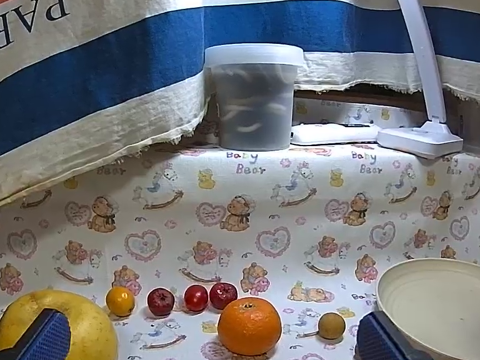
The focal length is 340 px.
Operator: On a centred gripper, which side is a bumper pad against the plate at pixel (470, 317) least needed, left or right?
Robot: left
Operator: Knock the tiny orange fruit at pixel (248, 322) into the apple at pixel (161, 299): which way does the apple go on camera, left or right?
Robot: left
